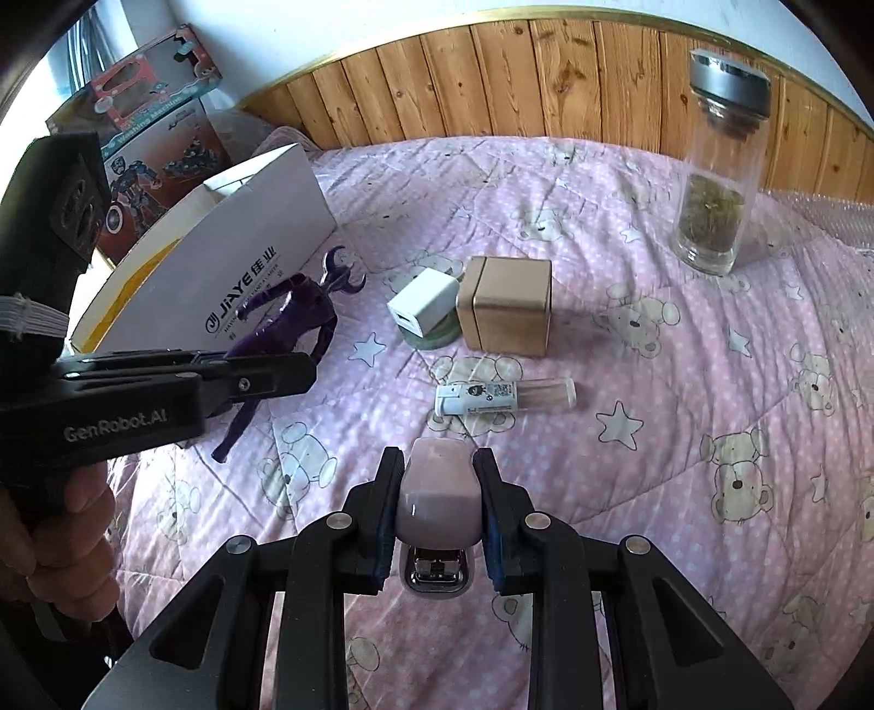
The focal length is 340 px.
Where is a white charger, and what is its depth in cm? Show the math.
Location: (426, 299)
Opposite edges: (399, 325), (452, 276)
Size in pixels = sqrt((452 - 399)**2 + (325 - 276)**2) = 72 px
Actual size ~ 4.9 cm
Depth = focal length * actual size / size in pixels = 340 * 4.9 / 72 = 23.1 cm
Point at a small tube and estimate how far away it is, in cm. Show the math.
Location: (462, 397)
Opposite edges: (435, 400), (575, 391)
Size in pixels = sqrt((575 - 435)**2 + (400 - 391)**2) = 140 px
Actual size ~ 8.1 cm
Depth = focal length * actual size / size in pixels = 340 * 8.1 / 140 = 19.7 cm
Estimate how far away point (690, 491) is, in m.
0.133
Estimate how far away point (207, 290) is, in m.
0.229
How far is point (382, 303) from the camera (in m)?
0.266
